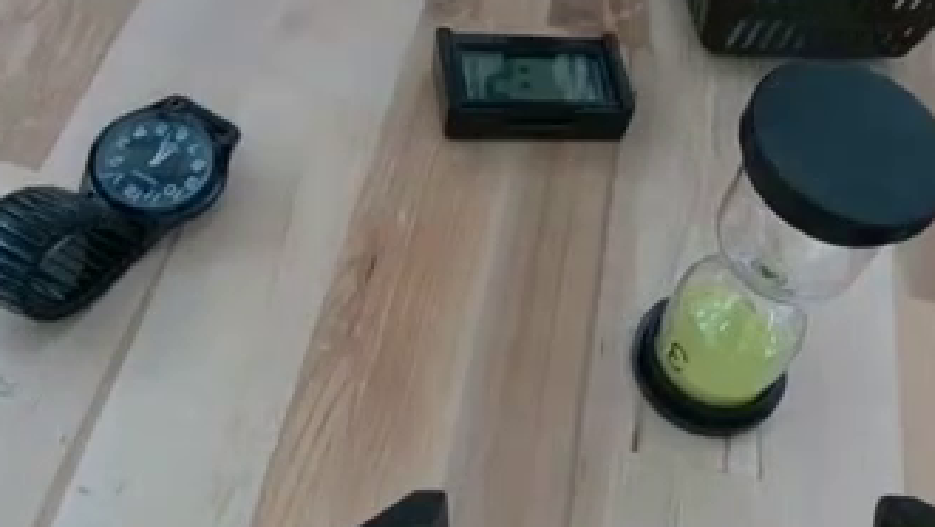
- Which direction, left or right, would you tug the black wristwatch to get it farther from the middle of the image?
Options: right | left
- left
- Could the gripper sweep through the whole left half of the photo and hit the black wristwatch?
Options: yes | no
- yes
